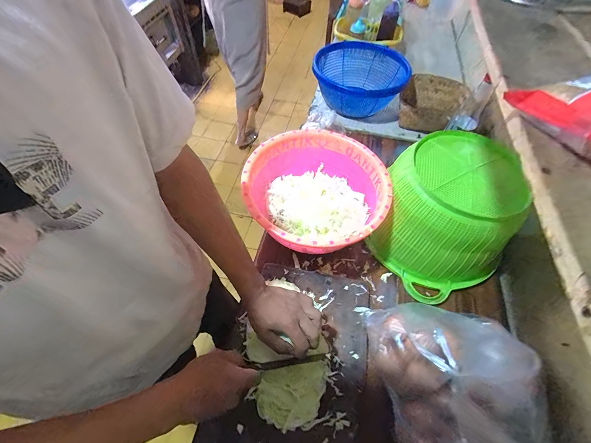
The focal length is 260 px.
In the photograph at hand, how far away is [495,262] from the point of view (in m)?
0.611

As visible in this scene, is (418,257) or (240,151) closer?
(418,257)

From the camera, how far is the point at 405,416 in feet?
1.351

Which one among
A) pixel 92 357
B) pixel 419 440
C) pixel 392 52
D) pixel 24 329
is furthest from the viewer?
pixel 392 52

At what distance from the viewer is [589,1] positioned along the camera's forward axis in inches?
12.54

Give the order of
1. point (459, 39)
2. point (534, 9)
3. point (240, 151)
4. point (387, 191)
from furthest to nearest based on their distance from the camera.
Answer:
1. point (240, 151)
2. point (459, 39)
3. point (387, 191)
4. point (534, 9)

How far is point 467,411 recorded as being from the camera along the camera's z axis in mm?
380

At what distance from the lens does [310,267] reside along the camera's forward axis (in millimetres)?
615

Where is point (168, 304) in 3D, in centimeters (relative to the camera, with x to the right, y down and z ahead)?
(-17.9, 11.7, 36.6)

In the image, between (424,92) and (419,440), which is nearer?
(419,440)

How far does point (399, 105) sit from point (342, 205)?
1.432ft

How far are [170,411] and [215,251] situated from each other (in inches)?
8.28

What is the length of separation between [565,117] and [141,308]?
1.485 feet

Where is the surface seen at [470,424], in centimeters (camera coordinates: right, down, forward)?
(25.4, 29.3, 37.4)

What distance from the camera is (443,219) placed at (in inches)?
19.25

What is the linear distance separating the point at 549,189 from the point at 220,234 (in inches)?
14.88

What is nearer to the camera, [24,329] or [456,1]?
[24,329]

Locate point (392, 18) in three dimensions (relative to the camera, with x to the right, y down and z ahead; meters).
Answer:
(0.396, -0.826, 1.049)

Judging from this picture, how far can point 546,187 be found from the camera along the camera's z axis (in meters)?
0.176

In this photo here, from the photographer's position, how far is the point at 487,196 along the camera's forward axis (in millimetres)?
491

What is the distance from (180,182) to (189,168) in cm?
2.5

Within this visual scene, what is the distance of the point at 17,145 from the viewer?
0.166 metres

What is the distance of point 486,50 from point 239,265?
1.412ft
